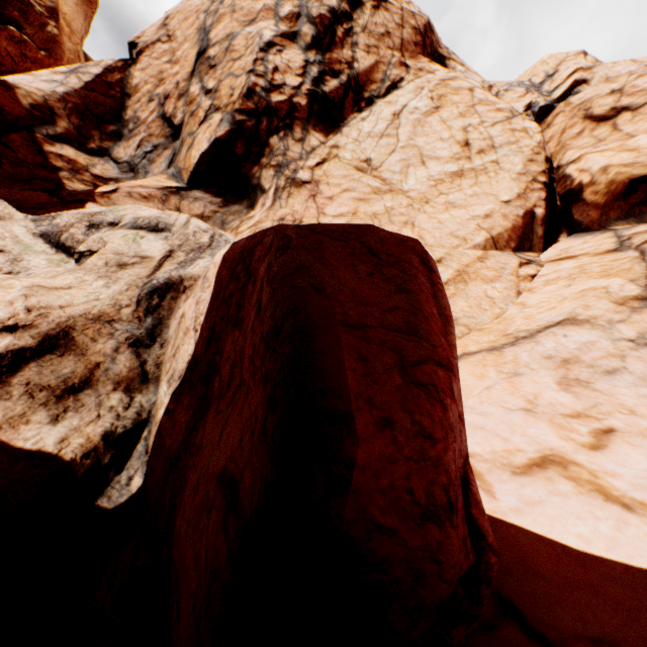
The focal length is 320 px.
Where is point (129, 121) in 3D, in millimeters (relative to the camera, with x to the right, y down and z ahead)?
(-10819, -11271, 18078)

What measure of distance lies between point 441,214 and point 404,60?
11.0m

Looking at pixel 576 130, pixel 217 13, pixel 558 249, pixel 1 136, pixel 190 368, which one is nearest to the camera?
pixel 190 368

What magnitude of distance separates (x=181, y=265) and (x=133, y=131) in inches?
713

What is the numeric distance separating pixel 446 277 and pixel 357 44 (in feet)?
47.9

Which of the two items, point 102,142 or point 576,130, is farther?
point 102,142

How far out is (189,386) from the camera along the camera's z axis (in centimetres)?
324

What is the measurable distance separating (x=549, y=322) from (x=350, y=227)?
722 cm

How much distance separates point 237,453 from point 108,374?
3316 millimetres

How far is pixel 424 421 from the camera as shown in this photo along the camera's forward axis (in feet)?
5.34

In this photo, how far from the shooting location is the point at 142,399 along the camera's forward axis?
13.6 feet

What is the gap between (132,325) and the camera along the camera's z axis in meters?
4.32

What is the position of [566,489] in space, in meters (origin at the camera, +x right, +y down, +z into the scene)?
(2.90, 1.98, 3.85)

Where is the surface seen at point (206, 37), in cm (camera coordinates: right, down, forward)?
(-607, -1486, 1683)

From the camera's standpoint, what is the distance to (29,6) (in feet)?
110

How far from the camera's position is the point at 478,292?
9.71 metres

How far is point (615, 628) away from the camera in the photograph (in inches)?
102

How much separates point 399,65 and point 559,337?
1693 centimetres

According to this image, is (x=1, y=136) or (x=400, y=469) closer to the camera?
(x=400, y=469)

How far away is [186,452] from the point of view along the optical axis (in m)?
2.54

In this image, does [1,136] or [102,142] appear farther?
[102,142]

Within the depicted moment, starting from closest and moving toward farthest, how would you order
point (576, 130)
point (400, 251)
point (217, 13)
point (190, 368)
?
point (400, 251)
point (190, 368)
point (576, 130)
point (217, 13)

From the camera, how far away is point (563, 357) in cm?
683
